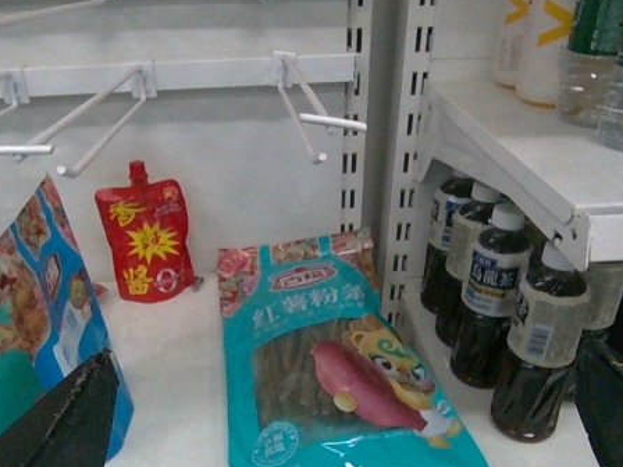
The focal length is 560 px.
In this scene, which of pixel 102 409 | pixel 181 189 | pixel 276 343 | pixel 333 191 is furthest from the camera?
pixel 333 191

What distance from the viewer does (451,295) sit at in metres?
0.682

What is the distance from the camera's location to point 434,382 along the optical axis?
520 mm

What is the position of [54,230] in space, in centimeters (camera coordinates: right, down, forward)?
(-21.1, -0.3, 45.2)

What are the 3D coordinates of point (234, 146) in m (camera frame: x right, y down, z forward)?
(-0.094, -0.104, 0.675)

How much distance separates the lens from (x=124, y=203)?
62.7 centimetres

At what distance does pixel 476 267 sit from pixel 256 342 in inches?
9.46

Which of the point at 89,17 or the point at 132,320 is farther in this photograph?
the point at 132,320

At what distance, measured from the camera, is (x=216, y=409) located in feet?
1.743

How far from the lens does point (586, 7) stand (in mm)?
473

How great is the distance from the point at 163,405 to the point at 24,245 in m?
0.220

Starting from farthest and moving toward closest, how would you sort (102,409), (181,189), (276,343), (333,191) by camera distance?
(333,191) → (181,189) → (276,343) → (102,409)

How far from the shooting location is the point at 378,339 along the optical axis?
55.8 cm

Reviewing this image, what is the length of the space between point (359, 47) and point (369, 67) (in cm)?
2.6

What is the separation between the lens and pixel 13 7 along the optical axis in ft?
1.837

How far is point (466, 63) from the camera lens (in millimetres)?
669

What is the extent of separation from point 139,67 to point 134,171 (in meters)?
0.112

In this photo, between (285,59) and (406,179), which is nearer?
(285,59)

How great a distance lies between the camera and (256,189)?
2.327 feet

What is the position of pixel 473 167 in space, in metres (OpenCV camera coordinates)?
(0.150, -0.061, 0.530)

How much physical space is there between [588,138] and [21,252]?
45.8 centimetres

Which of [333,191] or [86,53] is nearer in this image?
[86,53]
